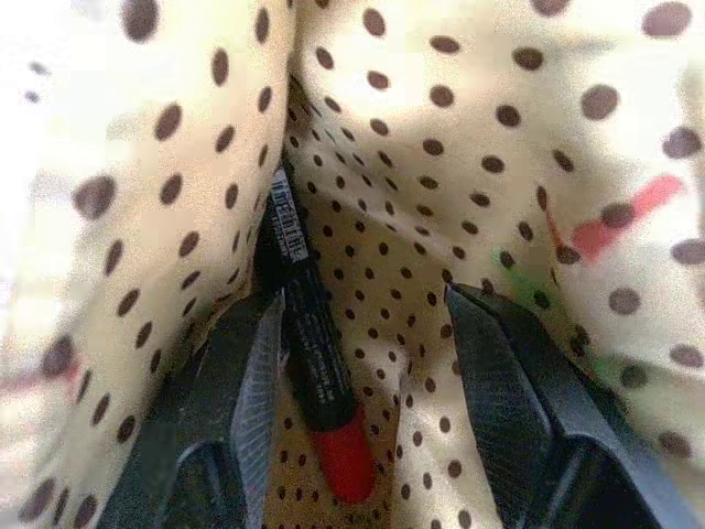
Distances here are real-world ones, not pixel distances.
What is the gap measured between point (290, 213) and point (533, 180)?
2.65 inches

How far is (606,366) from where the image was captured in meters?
0.067

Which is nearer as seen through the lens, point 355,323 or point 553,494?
point 553,494

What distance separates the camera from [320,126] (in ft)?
0.326

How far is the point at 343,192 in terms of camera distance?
4.55 inches

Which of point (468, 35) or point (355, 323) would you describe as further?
point (355, 323)

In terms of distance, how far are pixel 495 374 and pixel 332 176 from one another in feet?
0.210

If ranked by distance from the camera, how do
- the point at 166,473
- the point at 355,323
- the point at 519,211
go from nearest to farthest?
the point at 166,473 → the point at 519,211 → the point at 355,323

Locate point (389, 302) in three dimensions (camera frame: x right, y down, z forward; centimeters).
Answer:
(1.3, 1.1, 12.8)

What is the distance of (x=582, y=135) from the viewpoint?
0.200ft

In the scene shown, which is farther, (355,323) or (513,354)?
(355,323)

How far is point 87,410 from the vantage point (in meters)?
0.062

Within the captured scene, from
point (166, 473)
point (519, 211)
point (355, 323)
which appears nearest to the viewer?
point (166, 473)

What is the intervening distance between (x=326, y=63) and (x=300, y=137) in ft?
0.105

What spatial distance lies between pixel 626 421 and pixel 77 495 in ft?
0.269

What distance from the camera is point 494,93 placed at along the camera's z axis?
0.068 m

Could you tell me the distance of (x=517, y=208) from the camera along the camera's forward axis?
0.082 metres

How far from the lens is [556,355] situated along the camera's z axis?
6.9 cm

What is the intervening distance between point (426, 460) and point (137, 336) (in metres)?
0.082

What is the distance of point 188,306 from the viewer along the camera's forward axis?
0.260 ft

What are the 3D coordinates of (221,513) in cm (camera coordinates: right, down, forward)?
(-1.8, 3.6, 6.2)

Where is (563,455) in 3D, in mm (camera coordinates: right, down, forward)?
(30, 26, 60)

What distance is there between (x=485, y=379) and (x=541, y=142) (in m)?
0.043
